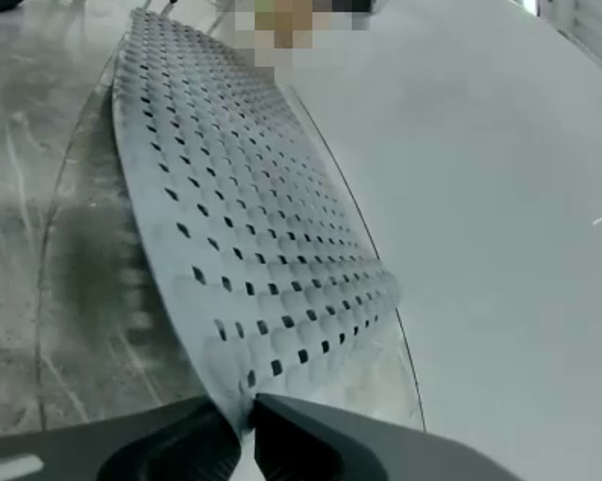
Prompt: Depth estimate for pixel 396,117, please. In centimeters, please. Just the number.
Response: 49.5

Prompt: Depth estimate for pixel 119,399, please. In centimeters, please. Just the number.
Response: 7.9

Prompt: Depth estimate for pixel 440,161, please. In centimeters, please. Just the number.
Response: 43.2

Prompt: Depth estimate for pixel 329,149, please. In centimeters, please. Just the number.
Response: 59.5

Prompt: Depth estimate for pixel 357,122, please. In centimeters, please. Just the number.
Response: 55.5

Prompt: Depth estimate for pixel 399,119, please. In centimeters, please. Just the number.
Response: 49.0

